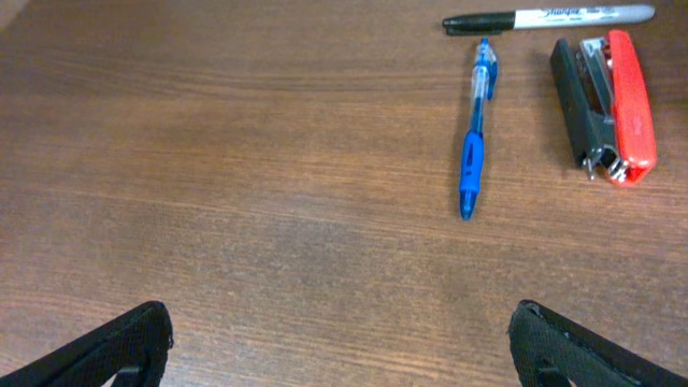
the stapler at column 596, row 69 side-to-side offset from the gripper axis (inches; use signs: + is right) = 5.9
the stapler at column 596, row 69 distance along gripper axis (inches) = 5.8
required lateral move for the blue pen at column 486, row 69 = right
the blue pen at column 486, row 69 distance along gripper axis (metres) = 0.177
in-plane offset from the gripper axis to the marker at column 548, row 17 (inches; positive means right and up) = 5.7, 3.0
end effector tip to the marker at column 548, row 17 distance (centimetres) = 26.5
